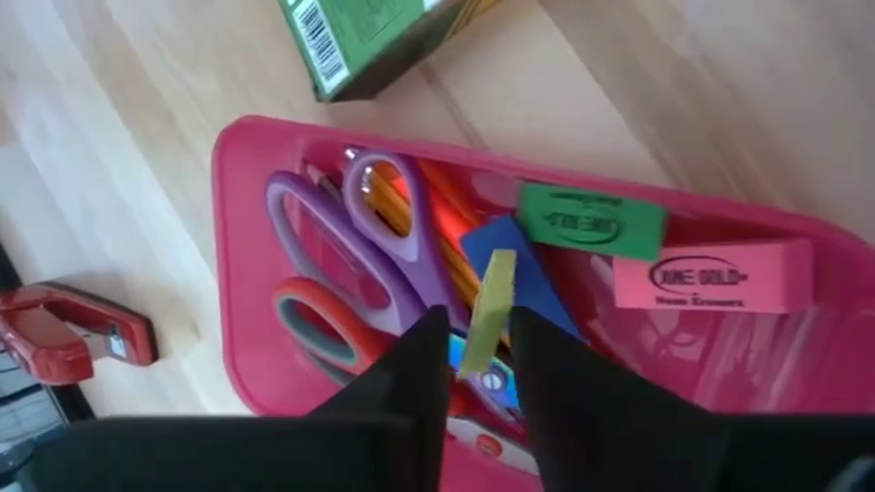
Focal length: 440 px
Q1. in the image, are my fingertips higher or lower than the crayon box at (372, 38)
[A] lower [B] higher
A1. A

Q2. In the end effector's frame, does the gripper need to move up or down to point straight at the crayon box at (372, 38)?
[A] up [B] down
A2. A

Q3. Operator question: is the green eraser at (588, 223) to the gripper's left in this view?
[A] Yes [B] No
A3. B

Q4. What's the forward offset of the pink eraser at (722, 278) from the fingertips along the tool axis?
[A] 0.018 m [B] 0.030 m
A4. A

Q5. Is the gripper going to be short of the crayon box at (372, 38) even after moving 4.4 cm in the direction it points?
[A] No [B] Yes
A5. B

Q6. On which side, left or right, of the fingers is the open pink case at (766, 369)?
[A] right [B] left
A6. A

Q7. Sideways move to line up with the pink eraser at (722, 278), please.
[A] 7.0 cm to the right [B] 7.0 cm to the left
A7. A

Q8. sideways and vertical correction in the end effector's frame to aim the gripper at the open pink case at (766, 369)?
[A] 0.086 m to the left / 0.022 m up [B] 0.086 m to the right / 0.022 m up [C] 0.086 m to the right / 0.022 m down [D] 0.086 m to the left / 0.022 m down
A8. C

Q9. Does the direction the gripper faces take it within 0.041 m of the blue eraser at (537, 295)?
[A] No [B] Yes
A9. B

